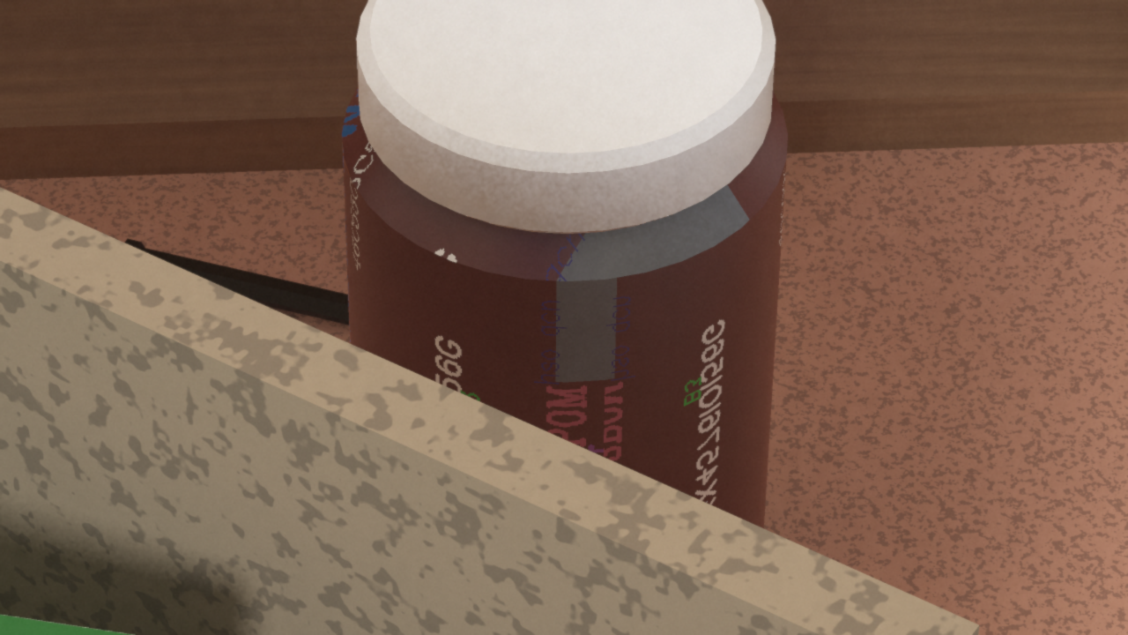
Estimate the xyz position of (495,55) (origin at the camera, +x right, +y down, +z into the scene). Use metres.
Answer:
(-0.010, -0.038, 0.562)

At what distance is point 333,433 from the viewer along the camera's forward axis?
13.89 inches

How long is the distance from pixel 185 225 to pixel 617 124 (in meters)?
0.177

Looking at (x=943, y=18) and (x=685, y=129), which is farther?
(x=943, y=18)

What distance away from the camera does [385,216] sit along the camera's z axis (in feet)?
1.852

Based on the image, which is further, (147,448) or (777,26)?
(777,26)

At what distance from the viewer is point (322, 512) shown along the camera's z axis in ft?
1.184

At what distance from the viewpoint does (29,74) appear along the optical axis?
72.1 centimetres

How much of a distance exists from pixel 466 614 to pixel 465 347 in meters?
0.212

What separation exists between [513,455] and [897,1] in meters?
0.406

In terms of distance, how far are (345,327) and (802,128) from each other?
0.097 metres

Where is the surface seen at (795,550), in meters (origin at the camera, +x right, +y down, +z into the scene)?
(0.020, 0.020, 0.338)

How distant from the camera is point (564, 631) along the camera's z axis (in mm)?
351

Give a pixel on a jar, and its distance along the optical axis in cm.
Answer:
[578,221], 55.1 cm

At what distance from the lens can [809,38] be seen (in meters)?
0.731

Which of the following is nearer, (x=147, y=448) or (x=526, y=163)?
(x=147, y=448)

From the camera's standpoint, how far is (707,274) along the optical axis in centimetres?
56.4

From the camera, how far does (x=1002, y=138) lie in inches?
28.59
